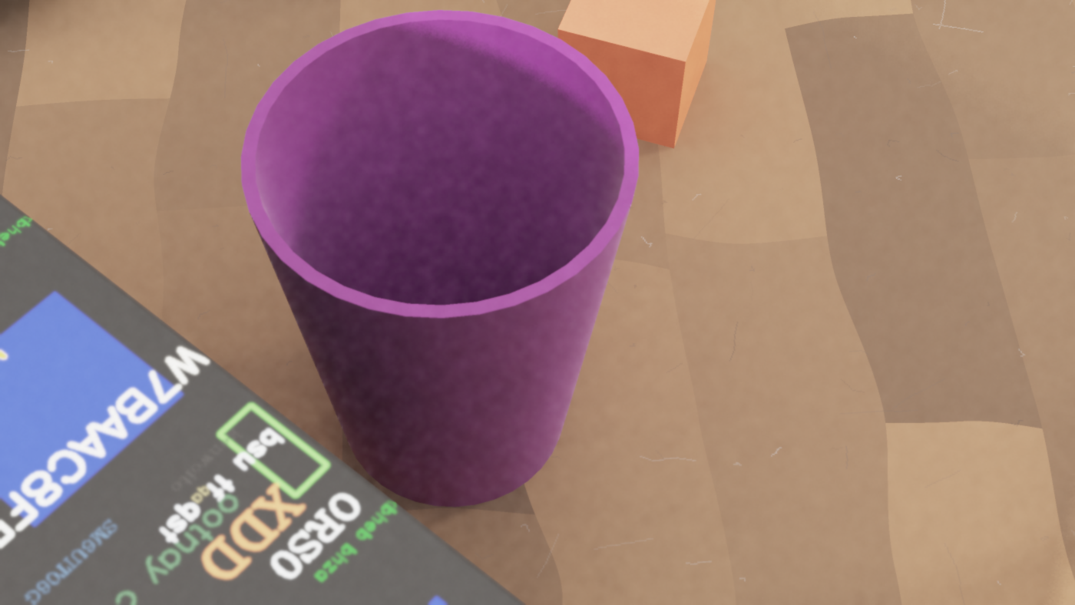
In this image, the depth of the cube near (645, 55) is roughly 449mm.
Between the spot at pixel (107, 439) and the cup near (442, 216), the object deeper in the scene is the cup near (442, 216).
The spot at pixel (456, 371) is at a depth of 336mm.
The spot at pixel (140, 28) has a depth from the camera of 501mm.
